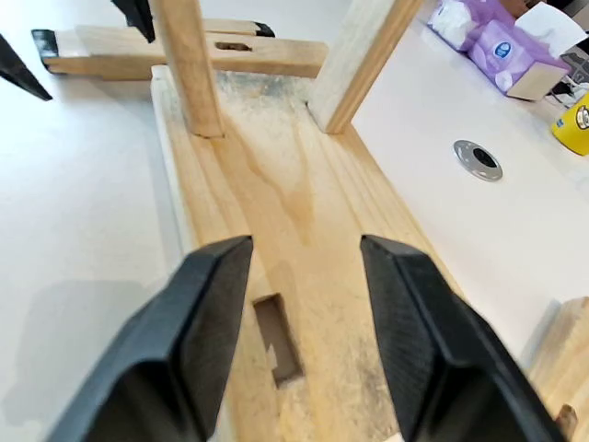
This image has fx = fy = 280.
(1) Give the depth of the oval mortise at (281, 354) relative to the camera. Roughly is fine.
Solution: roughly 12 cm
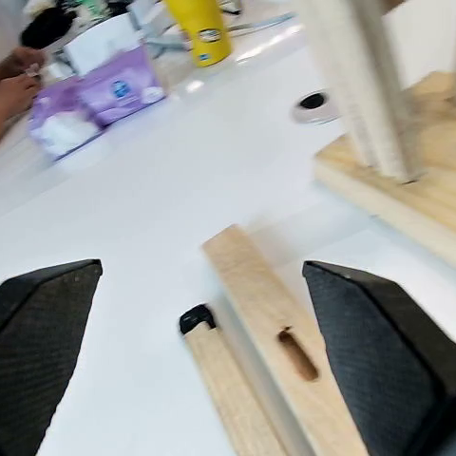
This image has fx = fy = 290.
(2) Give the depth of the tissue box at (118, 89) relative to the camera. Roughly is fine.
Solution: roughly 43 cm
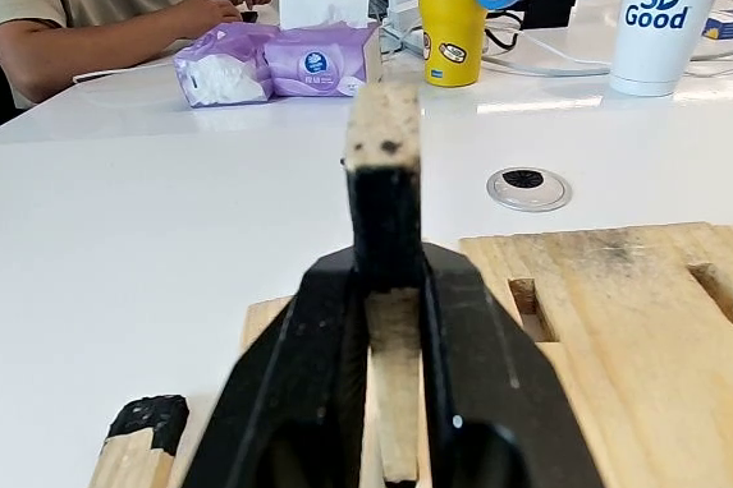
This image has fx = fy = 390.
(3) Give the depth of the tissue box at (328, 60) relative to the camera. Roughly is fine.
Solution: roughly 44 cm
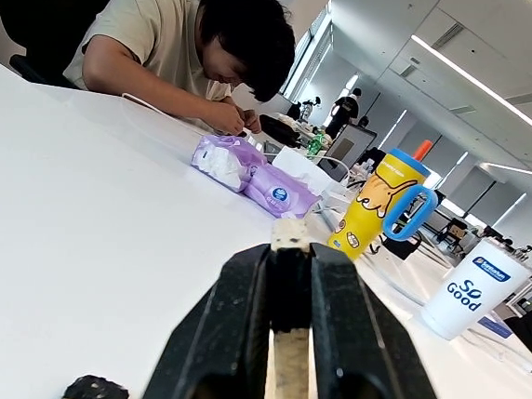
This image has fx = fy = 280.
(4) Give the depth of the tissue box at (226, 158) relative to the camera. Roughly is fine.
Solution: roughly 47 cm
